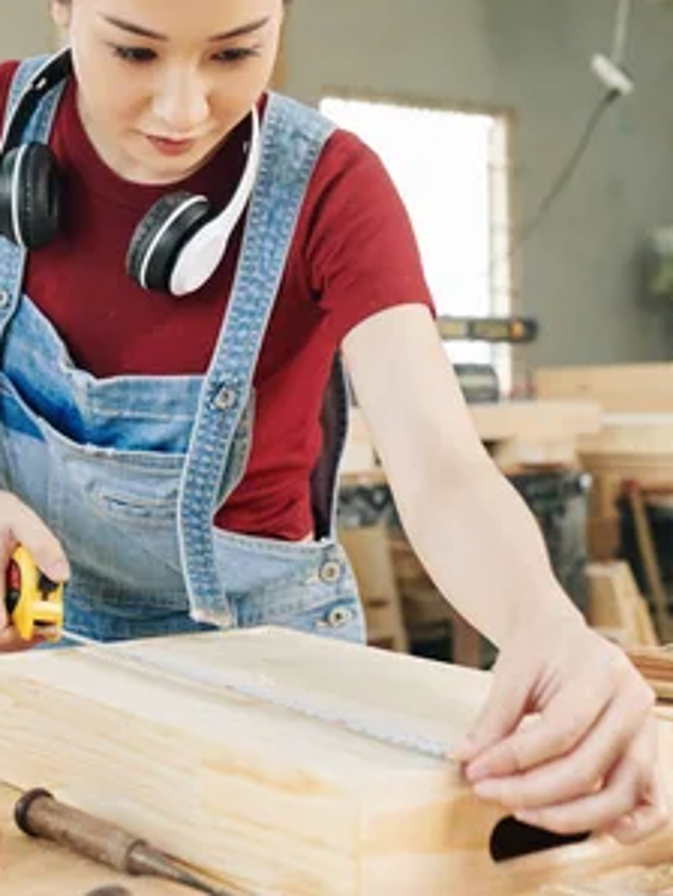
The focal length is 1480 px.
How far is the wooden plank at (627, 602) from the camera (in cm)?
445.7
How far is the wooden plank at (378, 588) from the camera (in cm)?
452.3
